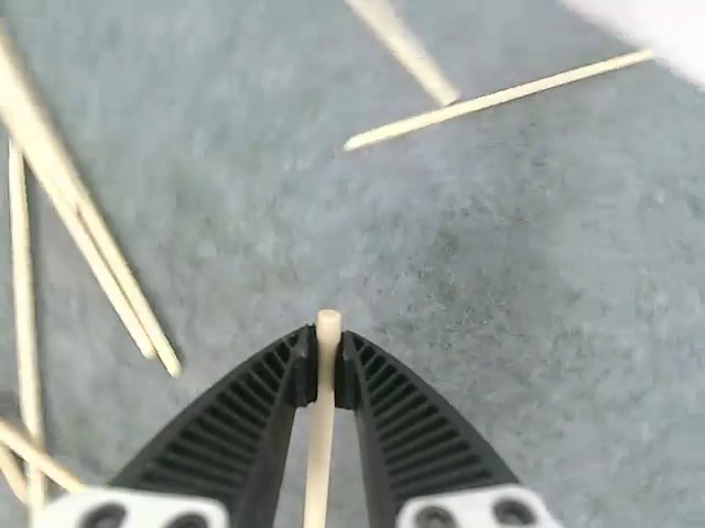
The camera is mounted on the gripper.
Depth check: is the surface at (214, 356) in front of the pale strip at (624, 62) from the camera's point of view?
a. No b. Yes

b.

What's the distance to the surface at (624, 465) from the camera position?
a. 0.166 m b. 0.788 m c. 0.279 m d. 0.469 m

c.

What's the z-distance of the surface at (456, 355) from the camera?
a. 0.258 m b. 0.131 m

a.

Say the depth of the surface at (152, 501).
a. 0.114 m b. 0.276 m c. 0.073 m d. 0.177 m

c.

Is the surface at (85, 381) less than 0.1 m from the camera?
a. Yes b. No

b.

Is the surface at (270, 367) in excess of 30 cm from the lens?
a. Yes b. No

b.

